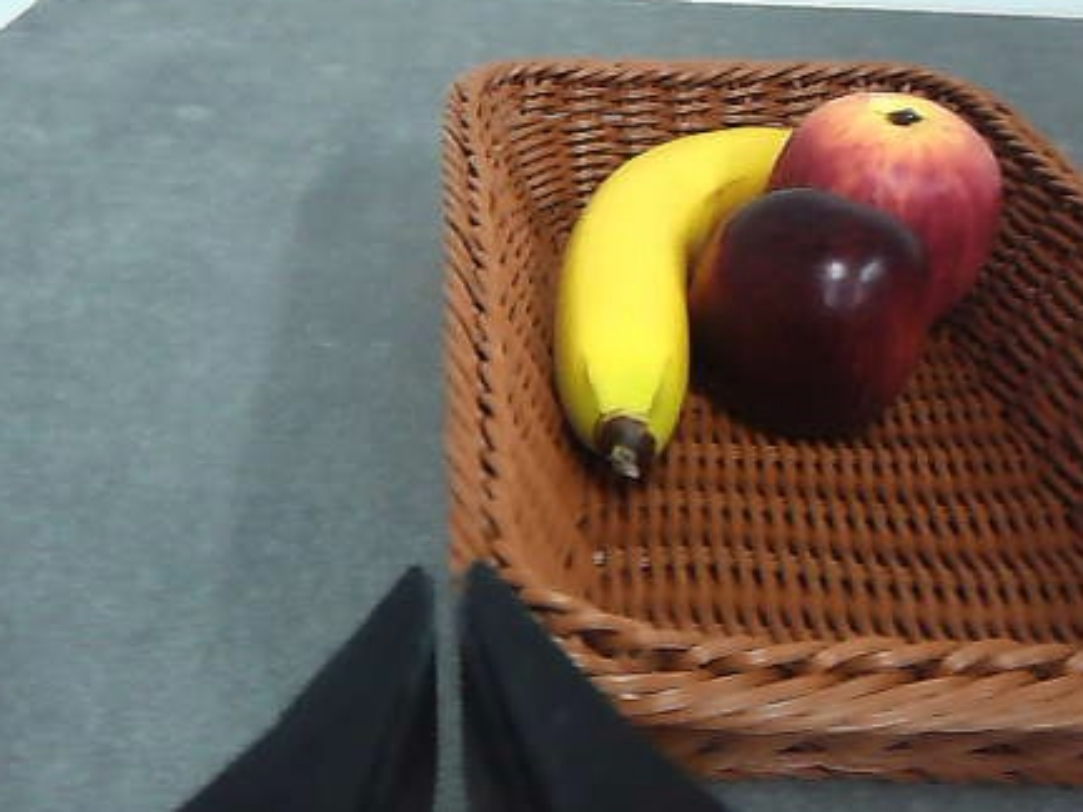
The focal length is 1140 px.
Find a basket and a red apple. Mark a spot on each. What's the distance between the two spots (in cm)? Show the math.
Basket: pixel (968, 592), depth: about 27.3 cm
Red apple: pixel (896, 154), depth: about 33.2 cm
Offset in the image plane: about 11.4 cm
Depth offset = 33.2 - 27.3 = 5.9 cm
Distance = sqrt(offset in the image plane^2 + depth offset^2) = sqrt(11.4^2 + 5.9^2) = 12.8 cm
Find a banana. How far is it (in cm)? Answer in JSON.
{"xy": [658, 209], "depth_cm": 34.7}
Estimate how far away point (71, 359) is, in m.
0.36
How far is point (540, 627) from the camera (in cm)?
10.5
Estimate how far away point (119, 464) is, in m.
0.32
